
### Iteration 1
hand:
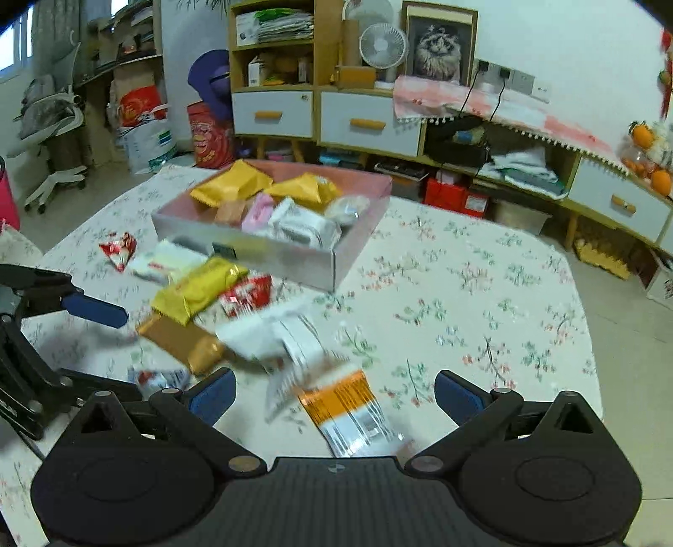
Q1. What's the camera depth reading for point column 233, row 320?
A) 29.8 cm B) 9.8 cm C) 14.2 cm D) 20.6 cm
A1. D)

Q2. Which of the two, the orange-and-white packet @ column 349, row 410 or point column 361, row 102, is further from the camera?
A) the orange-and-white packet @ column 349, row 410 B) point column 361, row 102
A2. B)


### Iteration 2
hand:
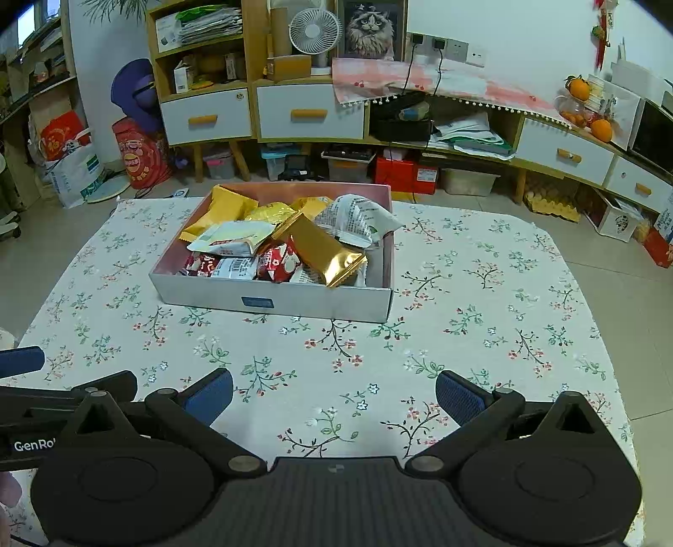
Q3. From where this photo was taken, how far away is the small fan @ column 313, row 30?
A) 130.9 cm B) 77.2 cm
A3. B)

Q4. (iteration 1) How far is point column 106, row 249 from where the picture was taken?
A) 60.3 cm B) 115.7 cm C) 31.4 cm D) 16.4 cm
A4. C)

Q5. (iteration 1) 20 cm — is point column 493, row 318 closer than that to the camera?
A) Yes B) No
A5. B)

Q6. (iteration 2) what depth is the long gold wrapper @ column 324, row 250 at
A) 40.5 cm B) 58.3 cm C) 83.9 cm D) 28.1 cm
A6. D)

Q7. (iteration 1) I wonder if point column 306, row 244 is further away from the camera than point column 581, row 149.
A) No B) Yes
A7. A)

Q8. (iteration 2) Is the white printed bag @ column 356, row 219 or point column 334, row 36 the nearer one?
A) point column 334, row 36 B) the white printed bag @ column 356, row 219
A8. B)

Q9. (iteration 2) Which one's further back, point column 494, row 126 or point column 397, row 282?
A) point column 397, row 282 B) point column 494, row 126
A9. B)

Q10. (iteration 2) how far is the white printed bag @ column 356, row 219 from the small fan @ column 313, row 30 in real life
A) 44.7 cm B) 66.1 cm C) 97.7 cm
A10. C)

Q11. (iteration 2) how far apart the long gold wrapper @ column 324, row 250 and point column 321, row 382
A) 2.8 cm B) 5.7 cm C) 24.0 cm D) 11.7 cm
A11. D)

